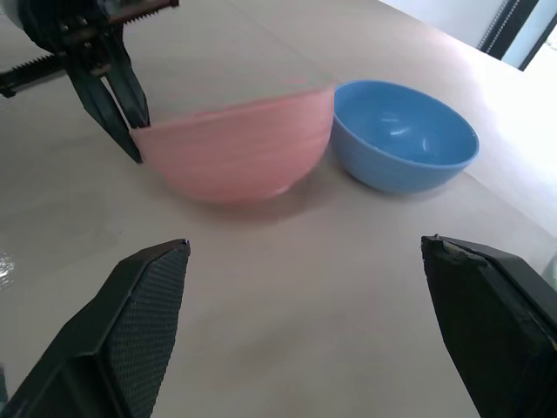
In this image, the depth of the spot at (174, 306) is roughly 3.4 inches.
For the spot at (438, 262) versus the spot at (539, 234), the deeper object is the spot at (539, 234).
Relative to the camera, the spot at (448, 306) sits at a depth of 3.3 inches.
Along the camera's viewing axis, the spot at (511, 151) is 15.5 inches out.
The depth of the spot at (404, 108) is 13.2 inches.
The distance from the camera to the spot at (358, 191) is 11.6 inches.
